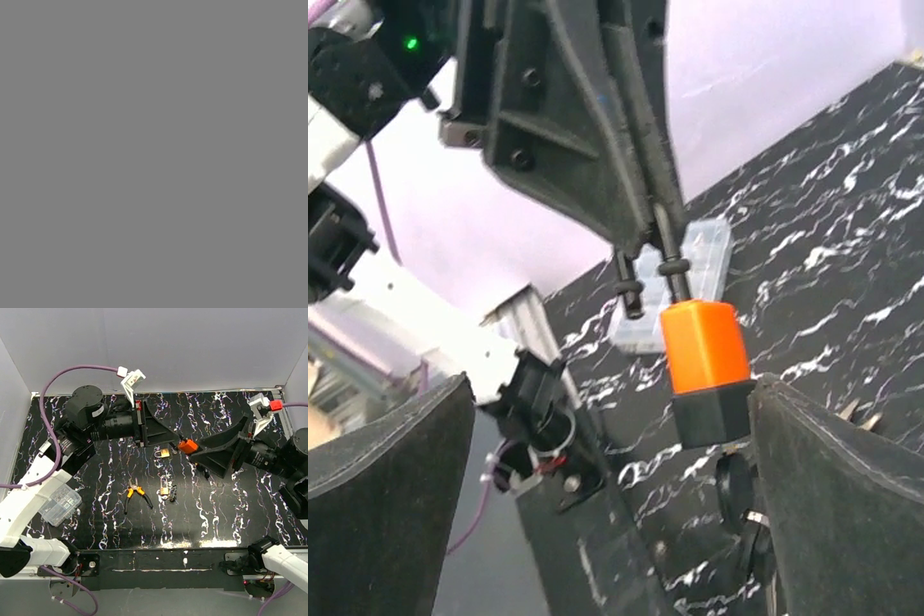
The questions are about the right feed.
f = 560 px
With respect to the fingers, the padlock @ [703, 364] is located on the right.
